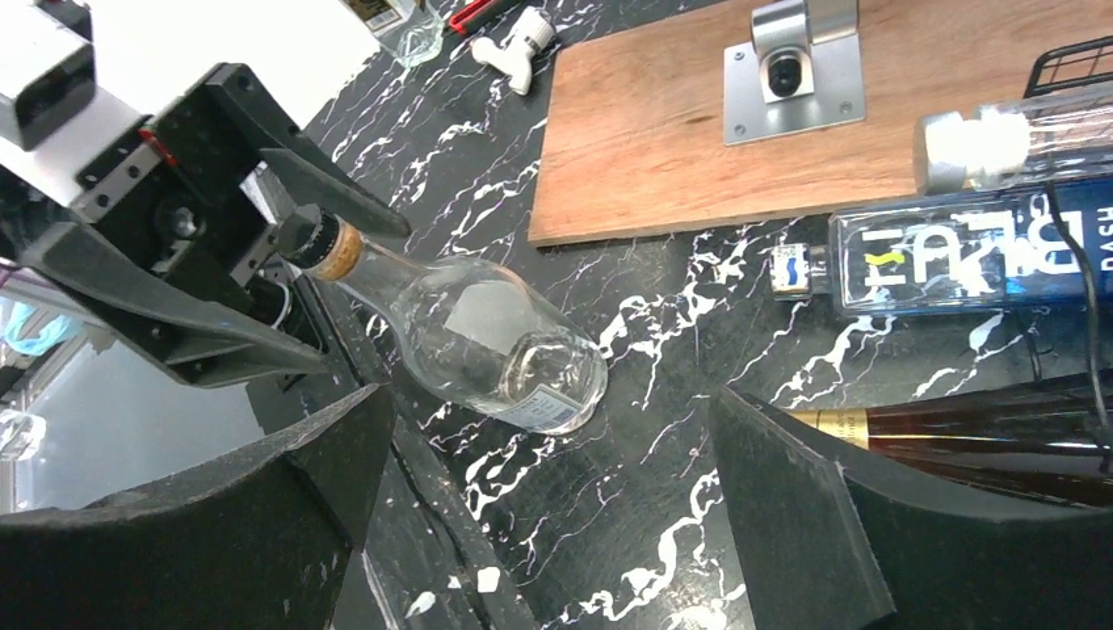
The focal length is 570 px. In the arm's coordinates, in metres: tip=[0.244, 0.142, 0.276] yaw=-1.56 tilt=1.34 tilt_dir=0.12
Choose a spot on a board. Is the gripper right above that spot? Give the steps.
Board: at (643, 176)
Going straight down, the gripper lands at: (731, 508)
Offset right in the picture ≈ -0.029 m
Offset up in the picture ≈ 0.264 m
Picture right, in the arm's axes = (cos(yaw), sin(yaw)) = (cos(-1.56), sin(-1.56)) = (0.011, -1.000)
Picture up, in the arm's axes = (-sin(yaw), cos(yaw)) = (1.000, 0.011)
Move = offset right × picture right + offset up × picture up = -0.029 × (0.011, -1.000) + 0.264 × (1.000, 0.011) = (0.264, 0.032) m
Target = tip + move = (0.244, 0.142) + (0.264, 0.032) = (0.508, 0.174) m
Distance to move = √(0.264² + 0.032²) = 0.266 m
Lined up (within 0.02 m)? 0.266 ≥ 0.02, so no
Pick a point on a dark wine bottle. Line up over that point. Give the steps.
Dark wine bottle: at (1003, 440)
Going straight down, the gripper lands at: (731, 508)
Offset right in the picture ≈ 0.141 m
Offset up in the picture ≈ 0.014 m
Picture right, in the arm's axes = (cos(yaw), sin(yaw)) = (cos(-1.56), sin(-1.56)) = (0.011, -1.000)
Picture up, in the arm's axes = (-sin(yaw), cos(yaw)) = (1.000, 0.011)
Move = offset right × picture right + offset up × picture up = 0.141 × (0.011, -1.000) + 0.014 × (1.000, 0.011) = (0.016, -0.141) m
Target = tip + move = (0.244, 0.142) + (0.016, -0.141) = (0.260, 0.001) m
Distance to move = √(0.016² + (-0.141)²) = 0.142 m
Lined up already (within 0.02 m)? 0.142 ≥ 0.02, so no
